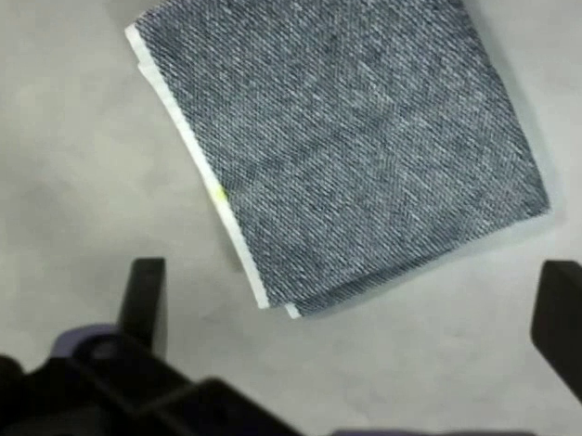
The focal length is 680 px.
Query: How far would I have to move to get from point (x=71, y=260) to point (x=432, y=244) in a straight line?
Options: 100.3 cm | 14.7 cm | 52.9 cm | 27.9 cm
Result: 27.9 cm
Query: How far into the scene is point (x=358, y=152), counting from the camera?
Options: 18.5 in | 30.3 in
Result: 18.5 in
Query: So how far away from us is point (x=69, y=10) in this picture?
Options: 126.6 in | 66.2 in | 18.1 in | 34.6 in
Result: 18.1 in
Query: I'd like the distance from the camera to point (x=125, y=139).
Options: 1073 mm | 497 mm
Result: 497 mm
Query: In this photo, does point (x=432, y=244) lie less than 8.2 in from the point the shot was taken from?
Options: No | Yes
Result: No
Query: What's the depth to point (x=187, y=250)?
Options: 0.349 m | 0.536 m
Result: 0.536 m
